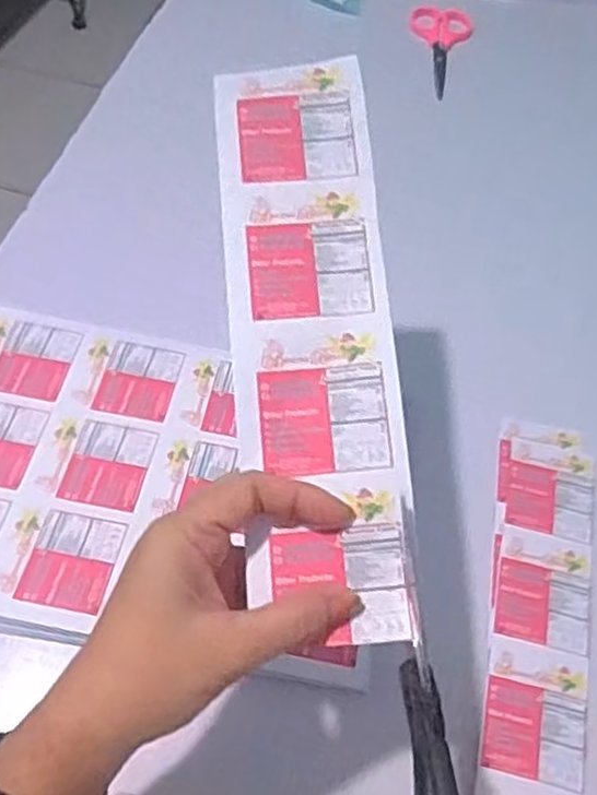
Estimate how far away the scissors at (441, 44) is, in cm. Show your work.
Edges: (411, 12), (443, 98)
Real size parallel to the image plane ≈ 9.4 cm
Size in pixels = √((443 - 411)² + (98 - 12)²) = 92 px
Focal length ≈ 760 px
Depth = focal length × real size / size in pixels = 760 × 9.4 / 92 = 77.7 cm
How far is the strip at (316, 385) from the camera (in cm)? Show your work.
Edges: (294, 66), (339, 645)
Real size parallel to the image plane ≈ 27.3 cm
Size in pixels = √((339 - 294)² + (645 - 66)²) = 581 px
Depth = focal length × real size / size in pixels = 760 × 27.3 / 581 = 35.7 cm
